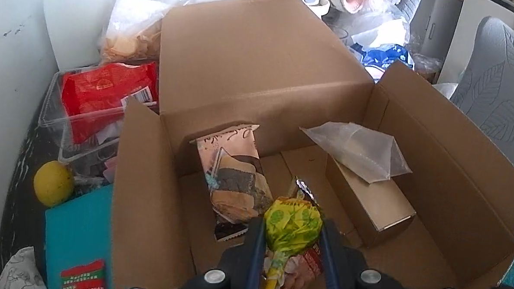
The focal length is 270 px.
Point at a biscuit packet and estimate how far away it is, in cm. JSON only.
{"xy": [232, 180], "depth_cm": 23.4}
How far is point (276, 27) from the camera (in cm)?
32.3
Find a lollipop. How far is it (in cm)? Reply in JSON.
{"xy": [293, 222], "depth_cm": 10.8}
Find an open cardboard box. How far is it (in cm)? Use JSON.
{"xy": [456, 167], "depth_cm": 20.2}
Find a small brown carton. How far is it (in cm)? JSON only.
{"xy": [373, 206], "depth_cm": 21.9}
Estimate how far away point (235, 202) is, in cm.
23.0
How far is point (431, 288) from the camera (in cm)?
20.3
